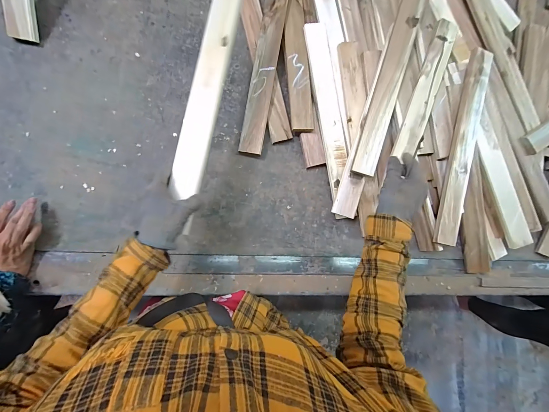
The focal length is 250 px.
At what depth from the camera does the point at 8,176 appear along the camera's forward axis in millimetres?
484

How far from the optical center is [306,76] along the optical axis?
57.7cm

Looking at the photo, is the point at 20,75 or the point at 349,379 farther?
the point at 20,75

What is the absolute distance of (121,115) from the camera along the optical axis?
20.74 inches

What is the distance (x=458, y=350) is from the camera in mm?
1456

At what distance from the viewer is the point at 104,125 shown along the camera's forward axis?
1.706 ft

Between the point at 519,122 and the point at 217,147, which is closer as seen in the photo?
the point at 217,147

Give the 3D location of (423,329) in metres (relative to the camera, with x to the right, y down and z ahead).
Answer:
(0.846, 0.700, 1.415)

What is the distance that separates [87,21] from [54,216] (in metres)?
0.419

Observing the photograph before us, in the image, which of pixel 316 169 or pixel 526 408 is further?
pixel 526 408

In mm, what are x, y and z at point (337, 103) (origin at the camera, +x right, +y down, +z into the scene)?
(145, -237, 577)

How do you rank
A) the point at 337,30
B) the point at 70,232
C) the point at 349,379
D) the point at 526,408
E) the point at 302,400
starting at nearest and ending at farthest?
the point at 302,400 → the point at 349,379 → the point at 70,232 → the point at 337,30 → the point at 526,408

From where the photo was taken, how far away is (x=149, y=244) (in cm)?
34.0

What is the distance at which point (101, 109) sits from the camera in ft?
1.705

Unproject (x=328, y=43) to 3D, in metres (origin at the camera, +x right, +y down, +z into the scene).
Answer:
(0.124, -0.376, 0.576)

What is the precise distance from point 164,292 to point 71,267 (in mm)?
183

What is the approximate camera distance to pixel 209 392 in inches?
6.85

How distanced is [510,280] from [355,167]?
0.535 m

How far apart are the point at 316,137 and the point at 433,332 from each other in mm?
1452

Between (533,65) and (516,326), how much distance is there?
1.075 meters

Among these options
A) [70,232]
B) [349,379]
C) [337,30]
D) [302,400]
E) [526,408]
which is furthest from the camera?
[526,408]

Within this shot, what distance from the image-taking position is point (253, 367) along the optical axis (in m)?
0.198

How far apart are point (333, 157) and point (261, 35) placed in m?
0.318
